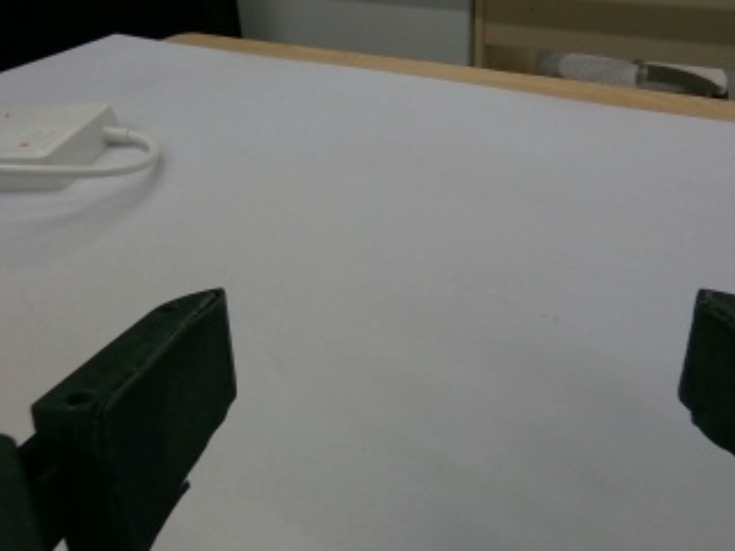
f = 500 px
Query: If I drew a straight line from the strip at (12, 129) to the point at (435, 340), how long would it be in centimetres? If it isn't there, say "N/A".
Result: 34.0 centimetres
